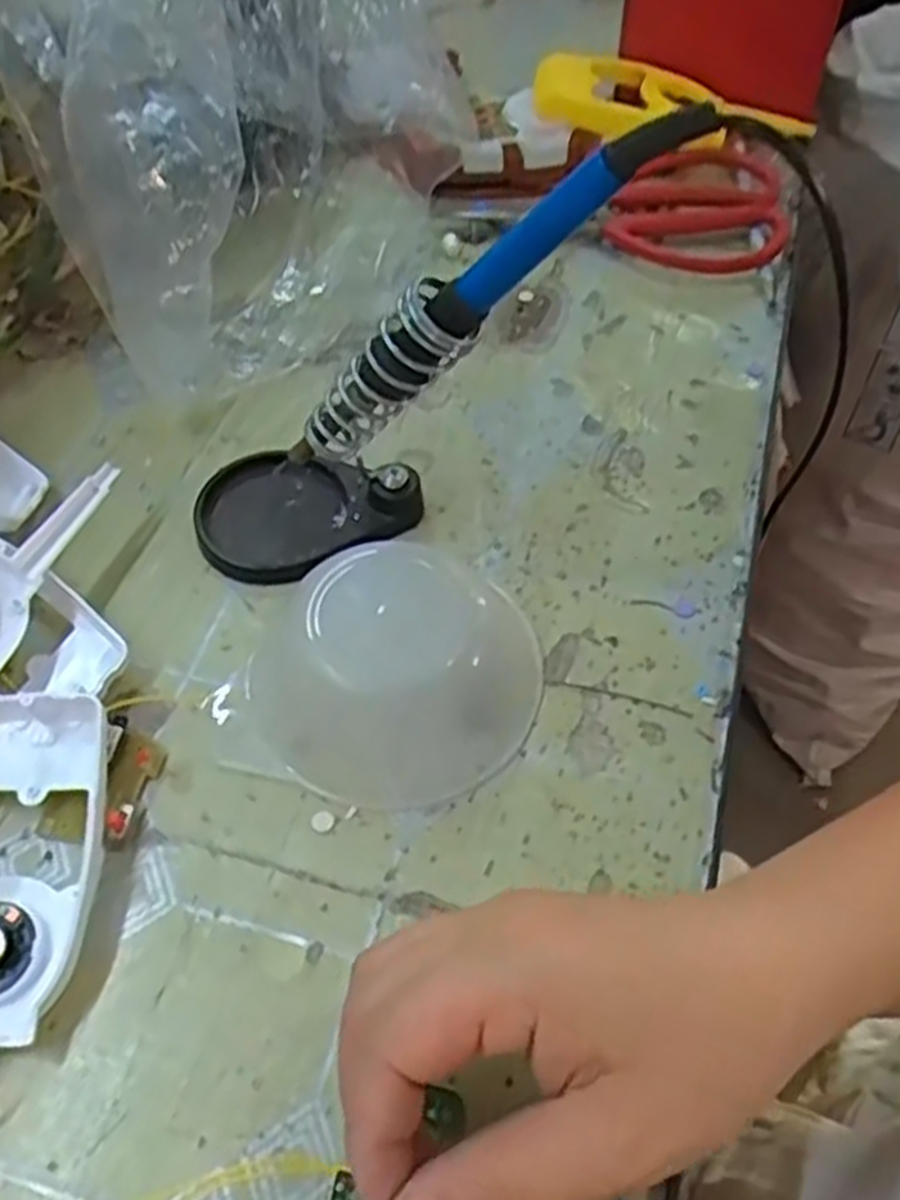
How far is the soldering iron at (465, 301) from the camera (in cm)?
32.0
